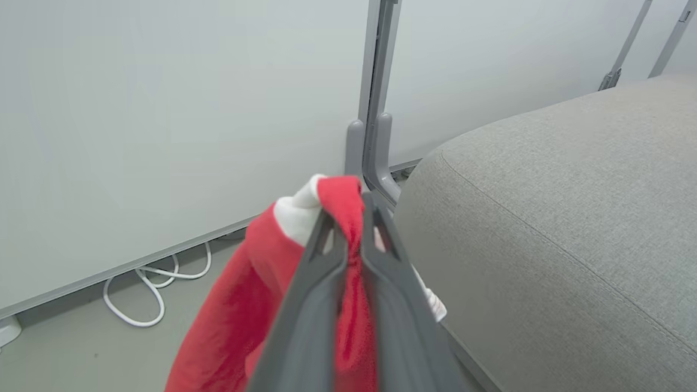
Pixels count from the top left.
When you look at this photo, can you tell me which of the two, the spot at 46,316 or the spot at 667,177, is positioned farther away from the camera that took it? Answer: spot at 46,316
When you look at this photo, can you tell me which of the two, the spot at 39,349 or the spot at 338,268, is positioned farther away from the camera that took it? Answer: spot at 39,349
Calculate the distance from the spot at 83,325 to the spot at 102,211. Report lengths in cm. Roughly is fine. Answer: 22
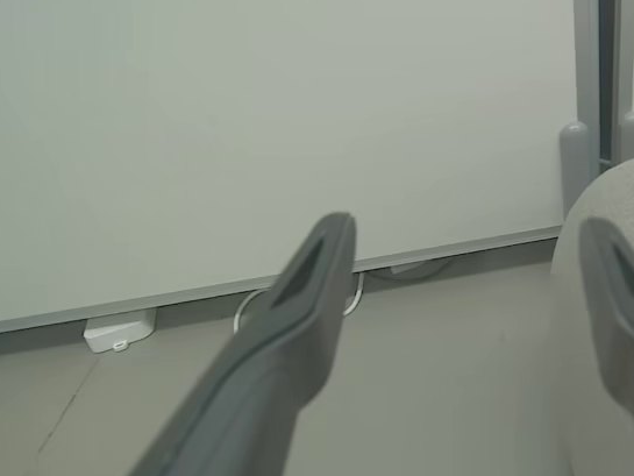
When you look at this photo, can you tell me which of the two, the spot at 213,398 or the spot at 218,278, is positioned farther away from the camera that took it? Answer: spot at 218,278
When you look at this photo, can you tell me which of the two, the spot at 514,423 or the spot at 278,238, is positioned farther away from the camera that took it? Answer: spot at 278,238
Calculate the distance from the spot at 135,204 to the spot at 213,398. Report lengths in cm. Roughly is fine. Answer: 79
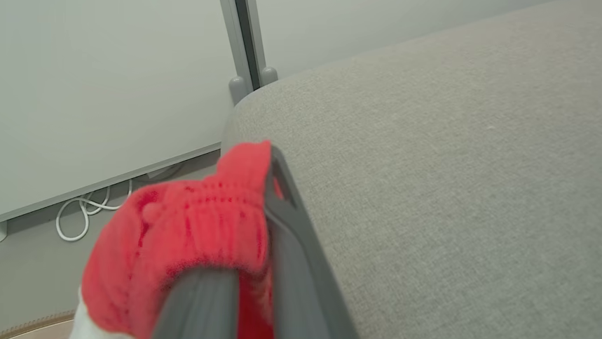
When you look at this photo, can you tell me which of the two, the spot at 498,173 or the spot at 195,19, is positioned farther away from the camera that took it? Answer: spot at 195,19
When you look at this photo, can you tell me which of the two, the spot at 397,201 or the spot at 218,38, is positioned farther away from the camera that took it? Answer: spot at 218,38
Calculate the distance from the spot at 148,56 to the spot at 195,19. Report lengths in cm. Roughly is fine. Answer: 13
